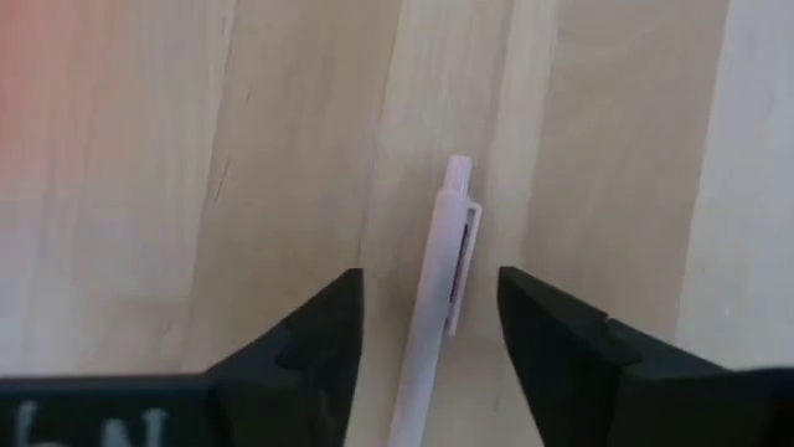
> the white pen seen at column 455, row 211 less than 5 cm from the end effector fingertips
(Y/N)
Y
